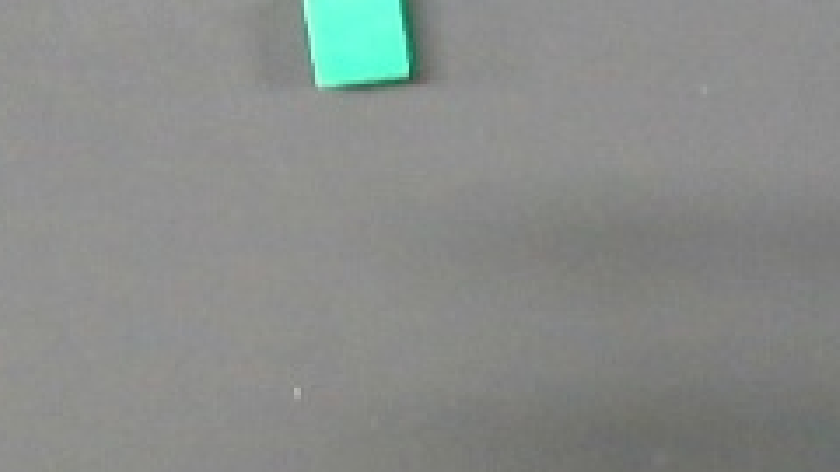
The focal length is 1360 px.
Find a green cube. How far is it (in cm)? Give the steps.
Position in the image: (358, 19)
Edges: (311, 38), (408, 28)
Apparent size = sqrt((408 - 311)**2 + (38 - 28)**2) = 98 px
Real size ~ 3.7 cm
Depth = focal length * real size / apparent size = 1360 * 3.7 / 98 = 51.3 cm
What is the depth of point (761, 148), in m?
0.551
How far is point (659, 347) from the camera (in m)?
0.576
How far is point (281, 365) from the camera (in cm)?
58.0
